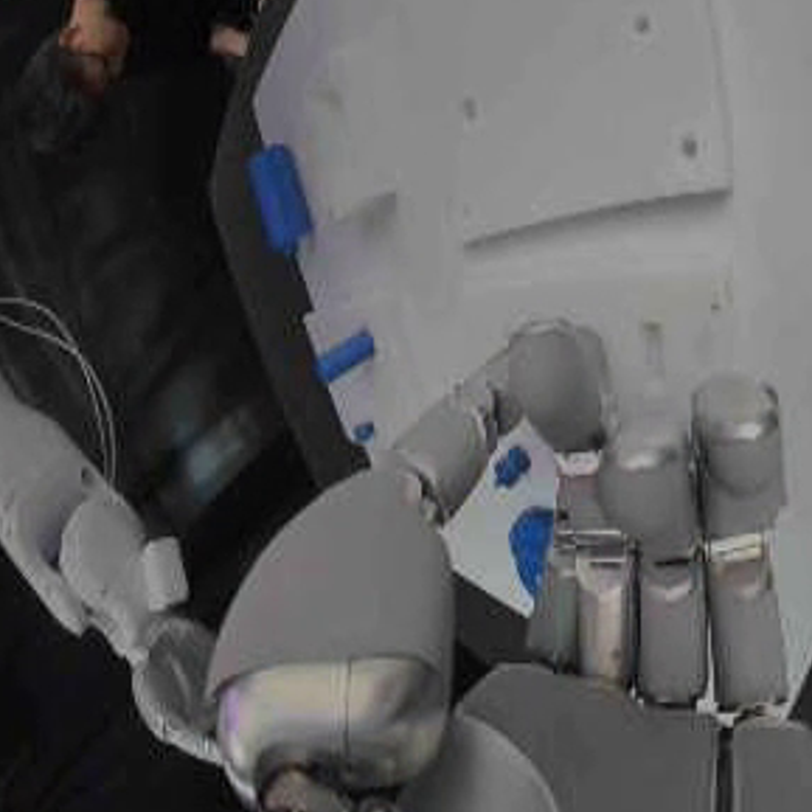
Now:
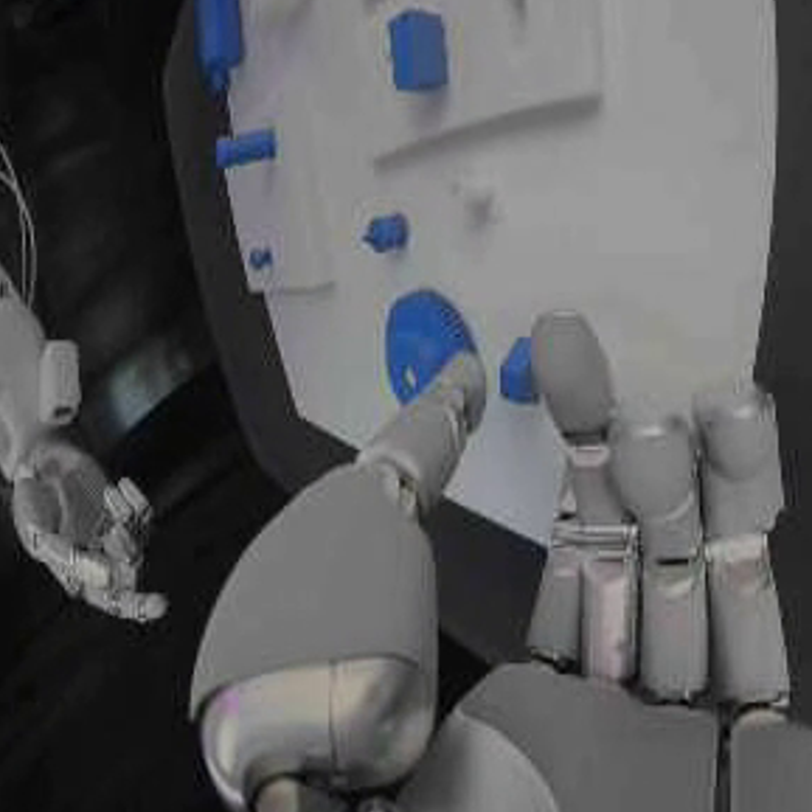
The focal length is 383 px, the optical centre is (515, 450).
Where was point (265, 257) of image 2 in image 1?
[369, 429]
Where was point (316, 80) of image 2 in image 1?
[409, 291]
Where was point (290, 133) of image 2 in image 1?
[390, 342]
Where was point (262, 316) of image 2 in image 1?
[356, 448]
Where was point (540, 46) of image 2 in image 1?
[677, 387]
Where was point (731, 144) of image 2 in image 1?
out of view
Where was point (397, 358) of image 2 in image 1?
[530, 567]
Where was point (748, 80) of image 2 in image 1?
out of view
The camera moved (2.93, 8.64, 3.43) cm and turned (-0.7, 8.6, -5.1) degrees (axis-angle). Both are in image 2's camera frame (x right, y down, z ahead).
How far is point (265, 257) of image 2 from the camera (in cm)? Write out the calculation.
Same point in image 1: (369, 429)
Lens distortion: too large to triangulate
Depth ≈ 23.1 cm
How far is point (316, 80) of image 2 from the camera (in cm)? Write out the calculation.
Same point in image 1: (409, 291)
Lens distortion: too large to triangulate
Depth ≈ 15.9 cm
